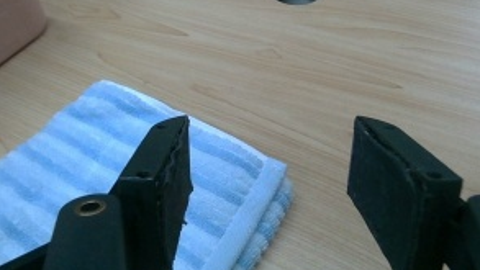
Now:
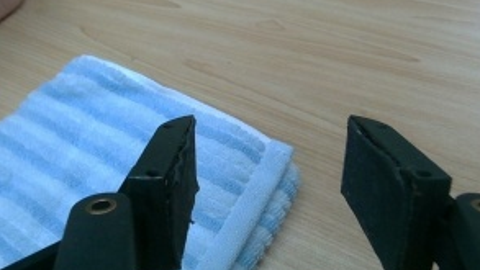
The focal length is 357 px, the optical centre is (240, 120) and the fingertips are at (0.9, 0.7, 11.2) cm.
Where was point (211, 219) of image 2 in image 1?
[215, 226]
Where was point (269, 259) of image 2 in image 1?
[265, 262]
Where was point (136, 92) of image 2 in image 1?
[150, 114]
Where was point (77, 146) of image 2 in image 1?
[98, 161]
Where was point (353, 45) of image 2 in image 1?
[343, 72]
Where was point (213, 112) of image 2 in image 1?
[217, 132]
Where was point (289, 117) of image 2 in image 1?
[284, 137]
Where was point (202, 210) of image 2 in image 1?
[207, 218]
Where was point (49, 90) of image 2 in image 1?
[73, 112]
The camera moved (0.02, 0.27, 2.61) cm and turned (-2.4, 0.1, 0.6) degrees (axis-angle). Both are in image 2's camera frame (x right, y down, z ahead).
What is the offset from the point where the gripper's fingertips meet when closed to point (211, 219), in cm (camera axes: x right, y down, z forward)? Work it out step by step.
Same point in image 1: (215, 226)
Lens distortion: small
Corrected for the turn = (215, 226) rotated by (2.4, -0.1, -0.6) degrees = (216, 210)
Disparity in y = 210 − 219 = -9 px, too small to triangulate
Depth by eye ≈ 15.2 cm
Right of the camera = (x − centre x) × depth / focal length = (211 − 240) × 15.2 / 357 = -1.2 cm
Down from the camera = (y − centre y) × depth / focal length = (219 − 120) × 15.2 / 357 = 4.2 cm
From the fingertips = (right, down, depth) − fingertips = (-1.2, 4.2, 15.2) − (0.9, 0.7, 11.2) = (-2.1, 3.5, 4.0) cm
Would the fingertips close on that exact spot? no
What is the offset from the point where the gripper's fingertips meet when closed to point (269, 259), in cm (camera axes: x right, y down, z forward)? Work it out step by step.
Same point in image 1: (265, 262)
Lens distortion: small
Corrected for the turn = (265, 262) rotated by (2.4, -0.1, -0.6) degrees = (265, 245)
Disparity in y = 245 − 259 = -14 px
Pixels from centre = 245 − 120 = 125 px
Depth = (focal length × move down − pixels from centre × move ahead) / disparity = (357 × 0.27 − 125 × 2.61) / (-14) = (96.39 − 326.25) / (-14) = -229.86 / (-14) = 16.4 cm
Right of the camera = (x − centre x) × depth / focal length = (269 − 240) × 16.4 / 357 = 1.3 cm
Down from the camera = (y − centre y) × depth / focal length = (259 − 120) × 16.4 / 357 = 6.4 cm
From the fingertips = (right, down, depth) − fingertips = (1.3, 6.4, 16.4) − (0.9, 0.7, 11.2) = (0.4, 5.7, 5.2) cm
Would the fingertips close on that exact spot? no
